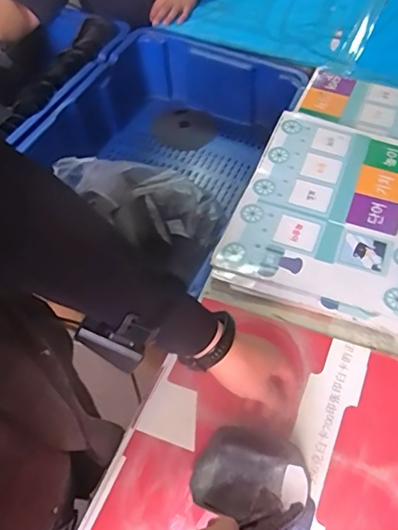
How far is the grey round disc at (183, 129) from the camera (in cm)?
119.0
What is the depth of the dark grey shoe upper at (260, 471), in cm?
58.2
